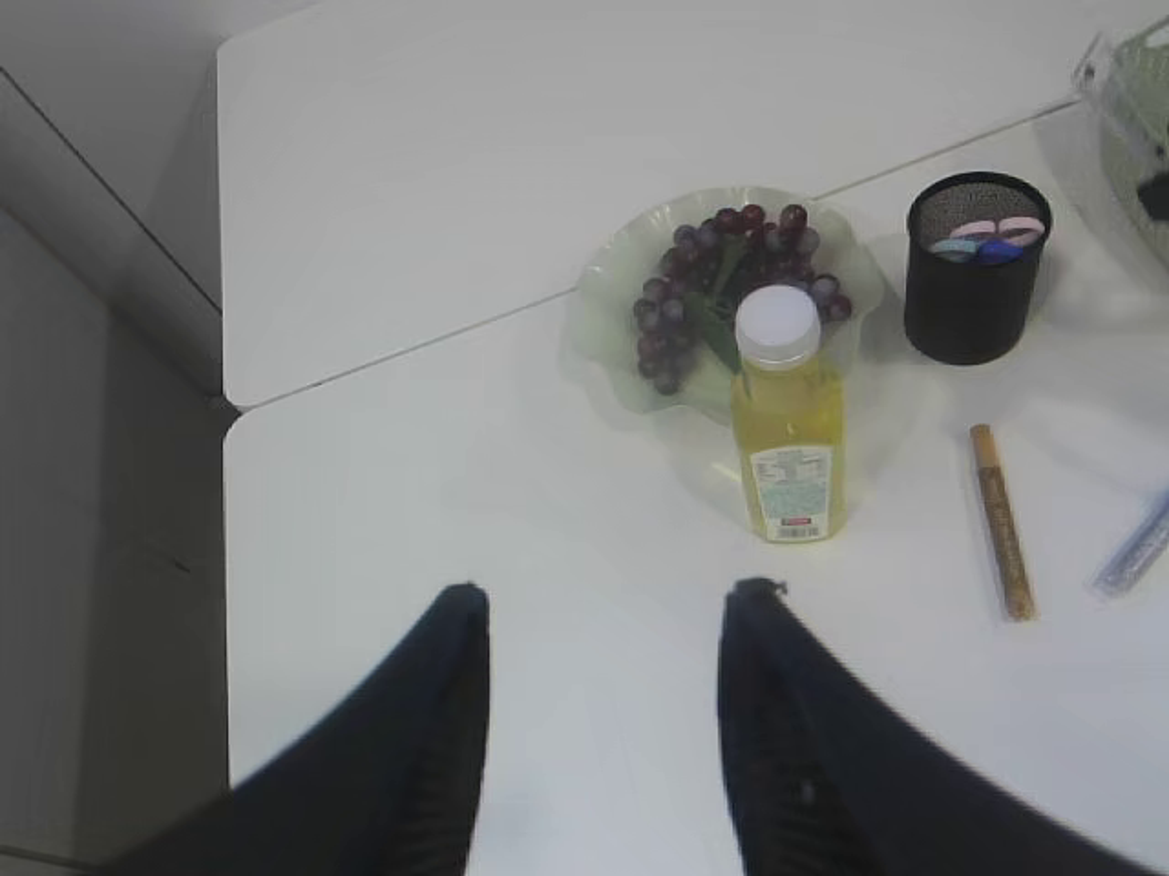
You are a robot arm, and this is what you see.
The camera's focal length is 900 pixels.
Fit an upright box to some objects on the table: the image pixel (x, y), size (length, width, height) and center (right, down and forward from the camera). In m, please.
yellow bottle: [788, 402]; [0.057, 0.048, 0.203]; [0.117, 0.001, 0.511] m
black mesh cup: [972, 312]; [0.082, 0.079, 0.105]; [0.257, -0.109, 0.599] m

